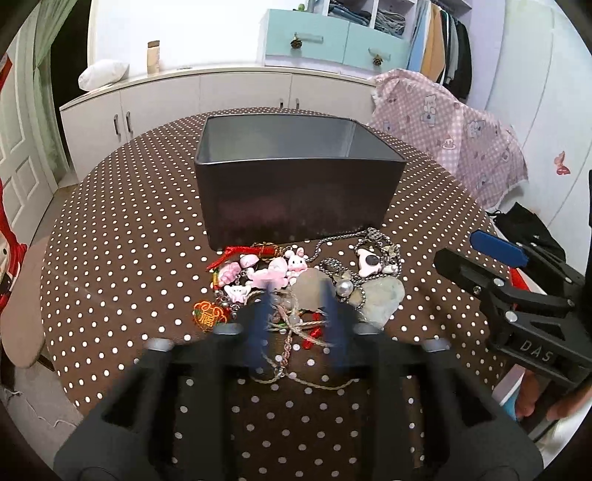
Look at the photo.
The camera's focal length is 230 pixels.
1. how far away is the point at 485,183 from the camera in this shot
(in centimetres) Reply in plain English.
The point at 485,183 has a depth from the camera of 77.7 cm.
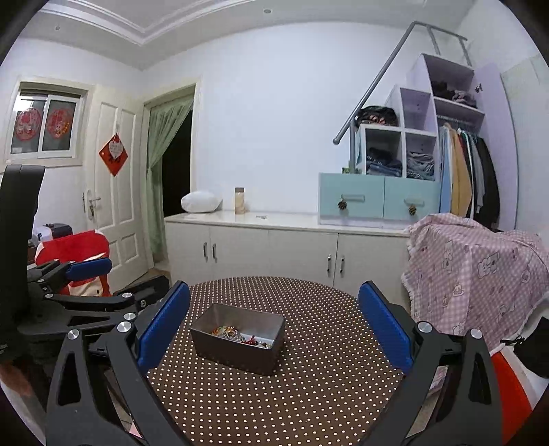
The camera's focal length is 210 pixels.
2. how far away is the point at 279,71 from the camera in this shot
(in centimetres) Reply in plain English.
The point at 279,71 has a depth from the camera of 140.6 cm.
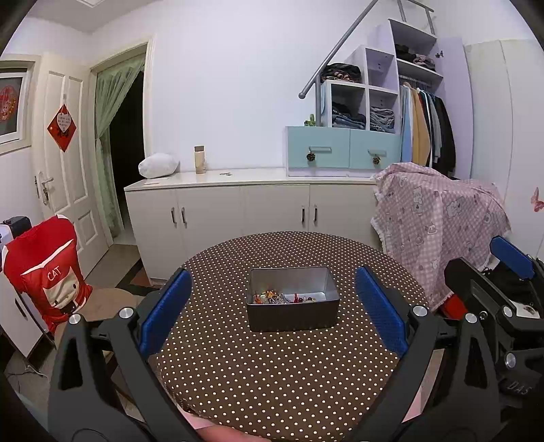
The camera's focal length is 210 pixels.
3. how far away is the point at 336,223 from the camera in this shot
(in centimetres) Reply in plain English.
The point at 336,223 has a depth from the camera of 118.1 cm.
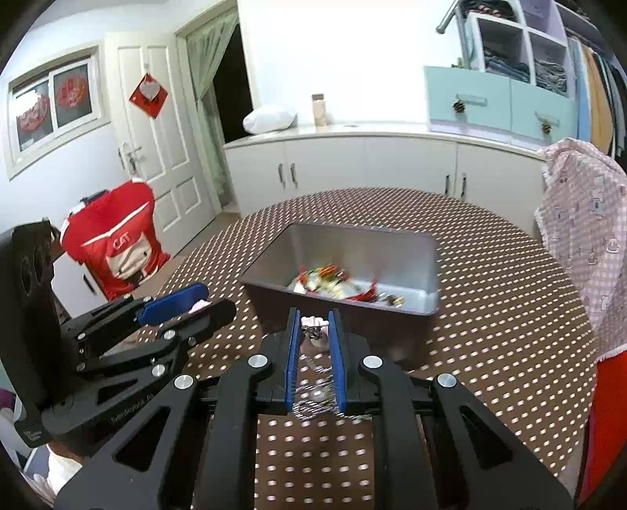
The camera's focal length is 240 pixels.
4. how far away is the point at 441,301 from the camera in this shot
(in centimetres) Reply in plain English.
The point at 441,301 has a depth from the camera of 21.3 cm.
